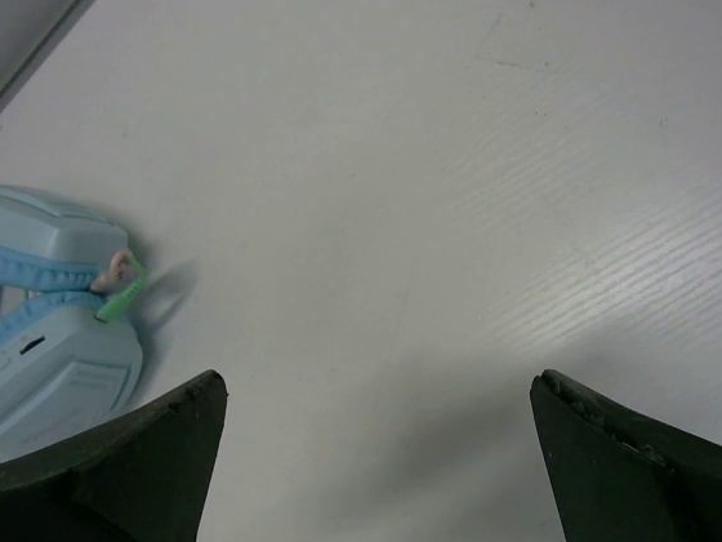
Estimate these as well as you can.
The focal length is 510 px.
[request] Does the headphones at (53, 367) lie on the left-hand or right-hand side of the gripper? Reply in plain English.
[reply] Relative to my fingers, the headphones at (53, 367) is on my left.
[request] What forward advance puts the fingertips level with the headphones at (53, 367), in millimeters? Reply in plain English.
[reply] The headphones at (53, 367) lies ahead of the gripper tips, along the gripper axis, by 74 mm.
